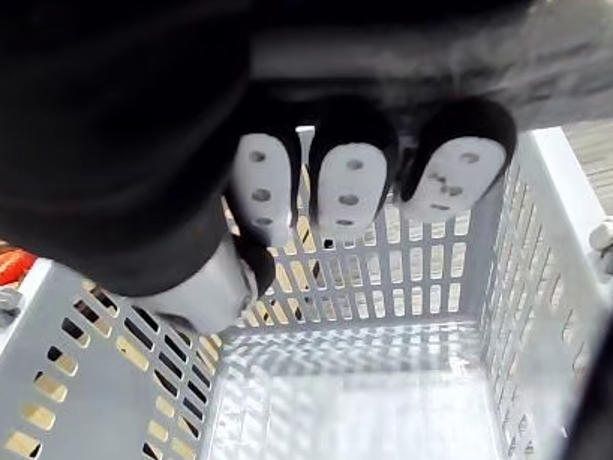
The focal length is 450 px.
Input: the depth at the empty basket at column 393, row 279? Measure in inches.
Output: 14.4 in
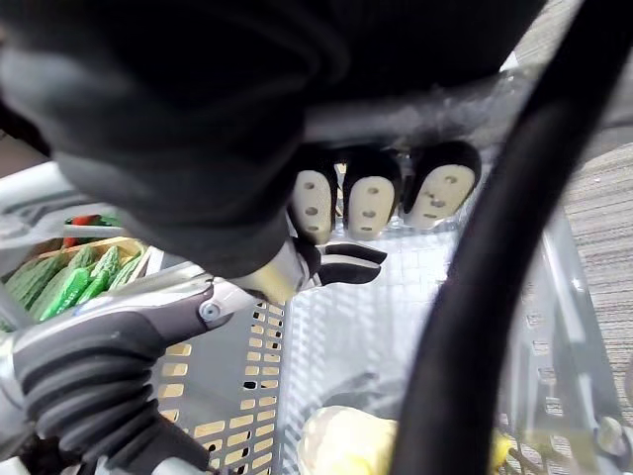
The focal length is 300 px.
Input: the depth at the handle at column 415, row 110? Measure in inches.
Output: 2.7 in
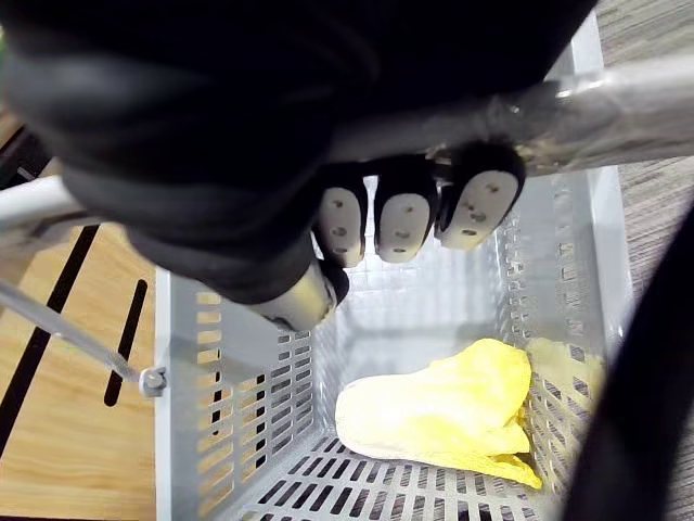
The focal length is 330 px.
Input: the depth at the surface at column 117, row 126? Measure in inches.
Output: 1.7 in
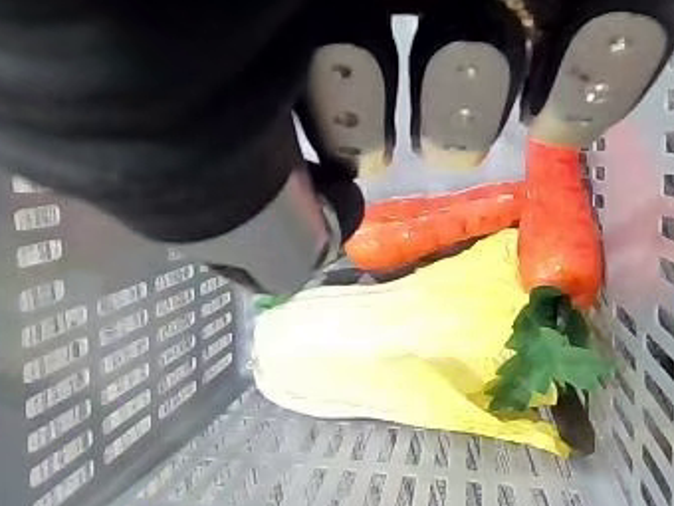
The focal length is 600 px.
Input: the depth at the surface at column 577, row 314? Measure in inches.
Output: 12.2 in
